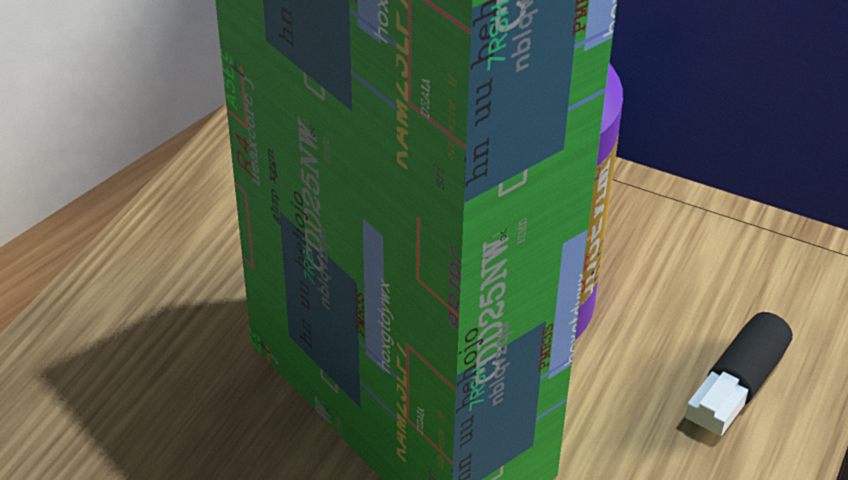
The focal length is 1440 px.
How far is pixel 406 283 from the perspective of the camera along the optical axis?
335 mm

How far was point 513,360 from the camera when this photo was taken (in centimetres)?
34.9

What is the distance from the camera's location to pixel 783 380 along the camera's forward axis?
42.9 centimetres

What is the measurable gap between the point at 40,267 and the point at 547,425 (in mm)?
608

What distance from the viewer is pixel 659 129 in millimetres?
863

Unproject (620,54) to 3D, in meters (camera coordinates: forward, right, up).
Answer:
(0.851, 0.116, 0.110)

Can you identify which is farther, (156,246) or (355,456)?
(156,246)

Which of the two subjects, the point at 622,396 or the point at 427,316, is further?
the point at 622,396

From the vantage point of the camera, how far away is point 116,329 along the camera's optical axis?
0.441 m

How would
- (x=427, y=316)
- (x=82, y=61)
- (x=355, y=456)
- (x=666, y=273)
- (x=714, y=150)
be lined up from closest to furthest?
(x=427, y=316), (x=355, y=456), (x=666, y=273), (x=714, y=150), (x=82, y=61)

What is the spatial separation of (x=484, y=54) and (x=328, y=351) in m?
0.138

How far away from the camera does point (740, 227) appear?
47.8 centimetres

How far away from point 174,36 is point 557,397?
653 mm

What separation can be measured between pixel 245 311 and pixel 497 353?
12.8 centimetres

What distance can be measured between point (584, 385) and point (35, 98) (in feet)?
1.860

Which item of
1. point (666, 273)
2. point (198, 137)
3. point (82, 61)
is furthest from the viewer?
point (82, 61)

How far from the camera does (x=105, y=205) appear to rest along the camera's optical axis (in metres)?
0.964

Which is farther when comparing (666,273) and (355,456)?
(666,273)

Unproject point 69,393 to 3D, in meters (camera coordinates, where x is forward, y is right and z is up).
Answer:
(0.422, -0.104, -0.045)

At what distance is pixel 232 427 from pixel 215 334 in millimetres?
37

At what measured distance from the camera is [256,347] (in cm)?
43.4

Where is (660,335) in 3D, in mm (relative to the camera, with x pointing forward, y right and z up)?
(442, 73, -29)

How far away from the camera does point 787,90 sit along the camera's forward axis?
783 millimetres
